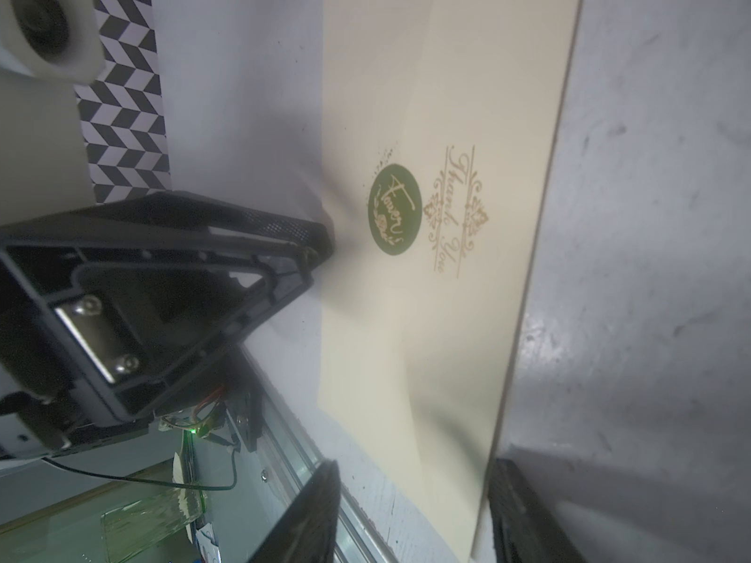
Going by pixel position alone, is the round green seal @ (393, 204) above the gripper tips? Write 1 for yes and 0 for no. 1.
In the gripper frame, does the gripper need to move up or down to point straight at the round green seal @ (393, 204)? Move up.
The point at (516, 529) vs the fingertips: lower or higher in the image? The point at (516, 529) is lower in the image.
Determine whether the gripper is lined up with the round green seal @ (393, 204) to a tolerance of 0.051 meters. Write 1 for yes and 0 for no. 0
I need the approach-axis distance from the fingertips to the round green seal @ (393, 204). 5 centimeters along the approach axis.
